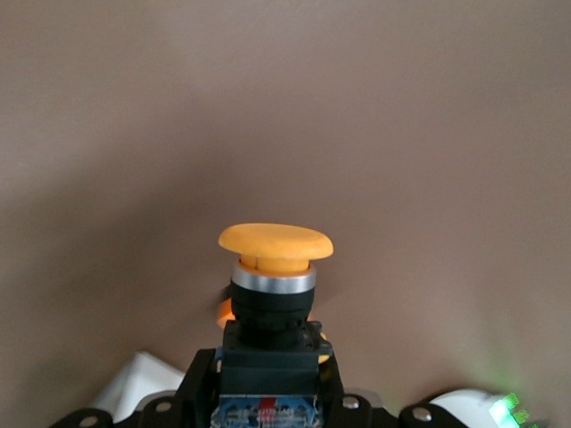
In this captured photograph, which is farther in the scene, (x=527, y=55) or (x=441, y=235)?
(x=441, y=235)

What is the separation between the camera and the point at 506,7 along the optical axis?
1.324ft

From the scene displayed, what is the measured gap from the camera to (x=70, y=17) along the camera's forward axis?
0.373m

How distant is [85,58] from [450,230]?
446 mm

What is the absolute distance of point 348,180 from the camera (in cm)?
45.9

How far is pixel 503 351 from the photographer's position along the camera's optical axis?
0.585 m

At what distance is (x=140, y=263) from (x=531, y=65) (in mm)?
490

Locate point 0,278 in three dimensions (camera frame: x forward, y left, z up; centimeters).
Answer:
(46.4, 33.0, -7.5)

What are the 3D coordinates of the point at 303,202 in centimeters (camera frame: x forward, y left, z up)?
(46.4, -2.0, 1.3)

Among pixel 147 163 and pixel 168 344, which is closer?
pixel 147 163

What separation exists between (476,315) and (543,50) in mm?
343

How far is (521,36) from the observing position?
0.416 metres

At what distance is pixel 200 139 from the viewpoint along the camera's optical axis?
426 mm

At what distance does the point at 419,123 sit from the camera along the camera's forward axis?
17.38 inches

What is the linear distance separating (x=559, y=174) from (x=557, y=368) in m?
0.329

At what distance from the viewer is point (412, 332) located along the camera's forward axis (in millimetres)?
553

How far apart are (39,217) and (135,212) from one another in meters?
0.103

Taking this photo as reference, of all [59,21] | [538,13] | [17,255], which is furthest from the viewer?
[17,255]

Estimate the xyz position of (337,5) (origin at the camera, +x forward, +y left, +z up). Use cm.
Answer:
(39.0, -5.0, 20.2)

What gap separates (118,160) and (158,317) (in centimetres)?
20.3

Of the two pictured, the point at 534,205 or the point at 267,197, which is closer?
the point at 267,197

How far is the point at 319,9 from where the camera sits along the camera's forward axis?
39.0 cm

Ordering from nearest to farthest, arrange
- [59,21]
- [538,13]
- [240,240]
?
[240,240] < [59,21] < [538,13]
